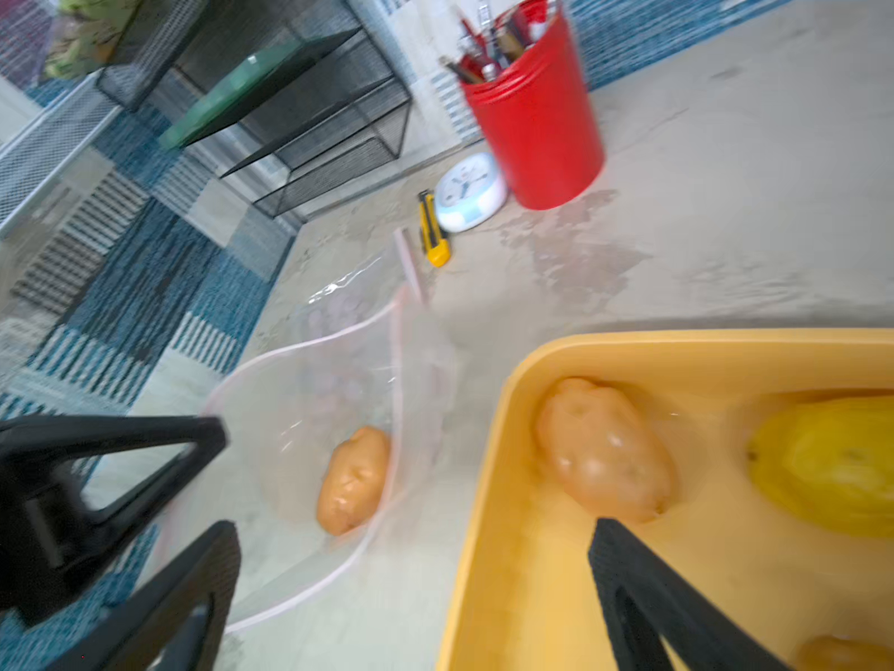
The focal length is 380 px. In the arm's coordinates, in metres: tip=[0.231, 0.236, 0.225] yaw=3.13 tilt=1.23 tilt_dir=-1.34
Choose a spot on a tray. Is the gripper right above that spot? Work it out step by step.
Tray: pixel (798, 581)
Going straight down, the gripper lands at: (612, 620)
Gap right in the image ≈ 0.096 m
Gap up in the image ≈ 0.012 m
Image right, in the arm's axes = (cos(yaw), sin(yaw)) = (cos(3.13), sin(3.13)) = (-1.000, 0.012)
Image up, in the arm's axes = (-sin(yaw), cos(yaw)) = (-0.012, -1.000)
Move = gap right × image right + gap up × image up = 0.096 × (-1.000, 0.012) + 0.012 × (-0.012, -1.000) = (-0.096, -0.011) m
Goal = tip + move = (0.231, 0.236) + (-0.096, -0.011) = (0.135, 0.225) m
Length of the move = √((-0.096)² + (-0.011)²) = 0.097 m
Lined up (within 0.02 m)? 0.097 ≥ 0.02, so no
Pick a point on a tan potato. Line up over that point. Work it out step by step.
Tan potato: pixel (355, 478)
Going straight down, the gripper lands at: (612, 620)
Gap right in the image ≈ -0.169 m
Gap up in the image ≈ 0.096 m
Image right, in the arm's axes = (cos(yaw), sin(yaw)) = (cos(3.13), sin(3.13)) = (-1.000, 0.012)
Image up, in the arm's axes = (-sin(yaw), cos(yaw)) = (-0.012, -1.000)
Move = gap right × image right + gap up × image up = -0.169 × (-1.000, 0.012) + 0.096 × (-0.012, -1.000) = (0.168, -0.098) m
Goal = tip + move = (0.231, 0.236) + (0.168, -0.098) = (0.399, 0.138) m
Length of the move = √(0.168² + (-0.098)²) = 0.194 m
Lined up already (within 0.02 m)? 0.194 ≥ 0.02, so no
